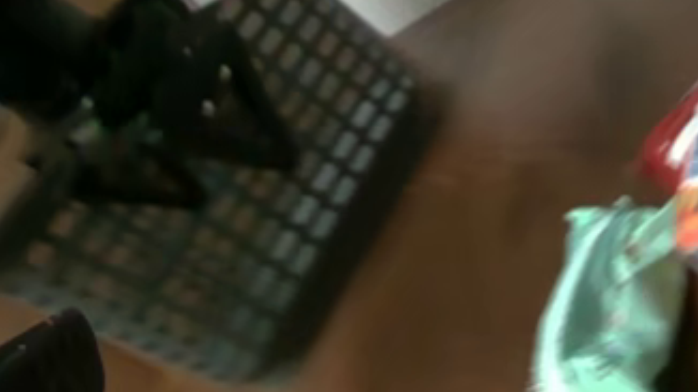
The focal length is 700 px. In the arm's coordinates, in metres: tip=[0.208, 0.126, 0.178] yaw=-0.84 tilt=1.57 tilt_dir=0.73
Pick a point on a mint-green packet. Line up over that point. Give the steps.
Mint-green packet: pixel (611, 318)
Going straight down, the gripper lands: below the image
Gap right in the image ≈ -0.048 m
Gap up in the image ≈ 0.159 m
Image right, in the arm's axes = (cos(yaw), sin(yaw)) = (cos(-0.84), sin(-0.84)) = (0.667, -0.745)
Image up, in the arm's axes = (-sin(yaw), cos(yaw)) = (0.745, 0.667)
Move = gap right × image right + gap up × image up = -0.048 × (0.667, -0.745) + 0.159 × (0.745, 0.667) = (0.086, 0.142) m
Goal = tip + move = (0.208, 0.126) + (0.086, 0.142) = (0.294, 0.268) m
Length of the move = √(0.086² + 0.142²) = 0.166 m
Lined up before moving (within 0.02 m)? 0.166 ≥ 0.02, so no
